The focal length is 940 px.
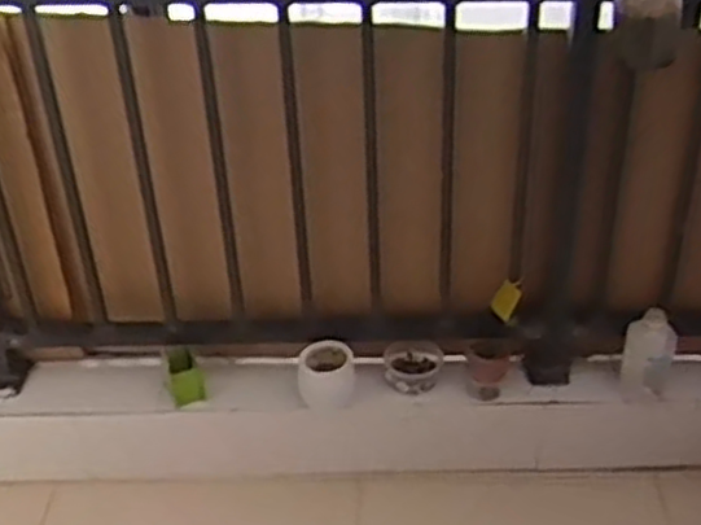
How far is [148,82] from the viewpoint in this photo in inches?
62.05

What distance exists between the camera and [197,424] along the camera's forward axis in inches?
73.50

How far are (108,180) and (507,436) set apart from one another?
87.9 cm

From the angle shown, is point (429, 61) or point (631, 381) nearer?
point (429, 61)

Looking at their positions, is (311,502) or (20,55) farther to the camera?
(311,502)

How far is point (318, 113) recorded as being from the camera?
160.2cm

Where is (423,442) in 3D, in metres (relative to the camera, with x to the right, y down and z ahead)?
(0.143, 0.355, 1.865)

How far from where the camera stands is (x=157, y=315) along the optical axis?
1.840 m

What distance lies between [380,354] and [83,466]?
66.5cm

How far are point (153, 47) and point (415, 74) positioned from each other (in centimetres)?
42.5

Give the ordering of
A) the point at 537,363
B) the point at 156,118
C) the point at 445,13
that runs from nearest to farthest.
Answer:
the point at 445,13, the point at 156,118, the point at 537,363

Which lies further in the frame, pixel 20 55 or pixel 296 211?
pixel 296 211

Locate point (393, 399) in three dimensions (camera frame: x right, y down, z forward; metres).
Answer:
(0.082, 0.262, 1.809)

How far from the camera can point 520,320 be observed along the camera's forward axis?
178.1 cm

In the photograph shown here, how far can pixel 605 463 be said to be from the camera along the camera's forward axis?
1.862m

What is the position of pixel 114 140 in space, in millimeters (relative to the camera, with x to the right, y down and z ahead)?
(-402, -209, 1637)

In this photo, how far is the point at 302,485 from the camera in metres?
1.965

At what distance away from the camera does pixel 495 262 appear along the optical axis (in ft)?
5.621

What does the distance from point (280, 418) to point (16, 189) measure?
0.630 metres

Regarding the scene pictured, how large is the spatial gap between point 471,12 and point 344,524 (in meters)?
1.099

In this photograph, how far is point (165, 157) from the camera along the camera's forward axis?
1.673 meters

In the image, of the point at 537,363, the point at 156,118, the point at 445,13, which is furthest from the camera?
the point at 537,363

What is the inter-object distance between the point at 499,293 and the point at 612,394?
0.303 meters
